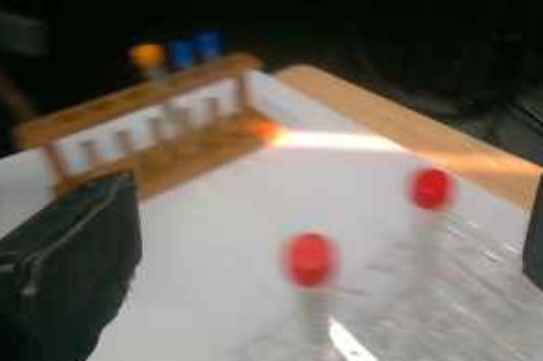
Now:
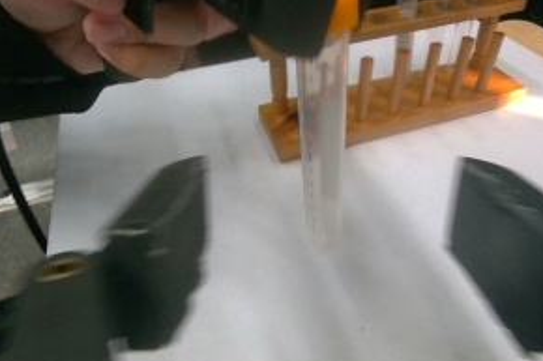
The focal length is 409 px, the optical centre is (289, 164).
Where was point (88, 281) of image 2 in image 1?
on the gripper
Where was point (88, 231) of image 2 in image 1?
out of view
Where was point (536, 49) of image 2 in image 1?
[312, 89]
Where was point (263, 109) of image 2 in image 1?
[53, 187]
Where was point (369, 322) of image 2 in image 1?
[128, 355]
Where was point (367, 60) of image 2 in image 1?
[124, 132]
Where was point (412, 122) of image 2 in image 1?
[188, 173]
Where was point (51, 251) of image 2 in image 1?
out of view
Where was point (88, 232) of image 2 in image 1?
out of view
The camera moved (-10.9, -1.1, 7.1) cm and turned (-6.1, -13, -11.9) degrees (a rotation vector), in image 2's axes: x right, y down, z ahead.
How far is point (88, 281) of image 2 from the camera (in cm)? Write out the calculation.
Same point in image 1: it moves with the camera, so can't triangulate
Depth by eye ≈ 6.3 cm
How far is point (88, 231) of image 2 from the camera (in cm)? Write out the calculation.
Same point in image 1: out of view, so can't triangulate
Depth by eye ≈ 28.9 cm
